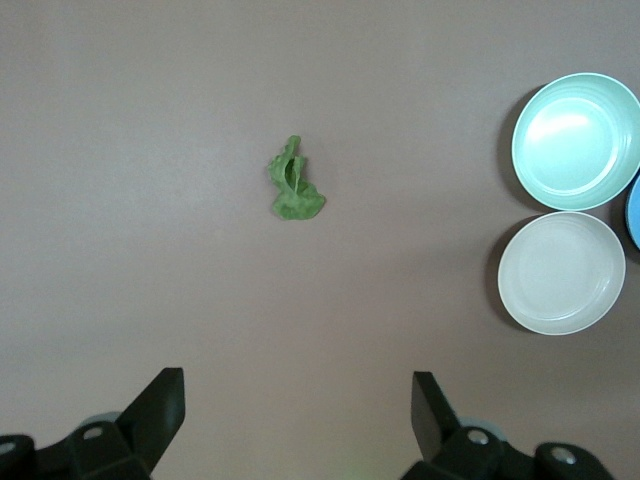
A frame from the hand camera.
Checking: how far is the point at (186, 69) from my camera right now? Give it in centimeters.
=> Roughly 57.4 cm.
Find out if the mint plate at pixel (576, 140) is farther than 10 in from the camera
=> yes
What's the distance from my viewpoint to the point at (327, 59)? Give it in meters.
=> It's roughly 0.572 m from the lens.
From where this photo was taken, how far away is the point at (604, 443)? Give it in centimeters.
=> I'd say 66.7 cm.
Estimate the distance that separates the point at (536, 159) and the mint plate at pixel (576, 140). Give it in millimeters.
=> Approximately 66 mm.
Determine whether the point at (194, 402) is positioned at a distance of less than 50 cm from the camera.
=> no
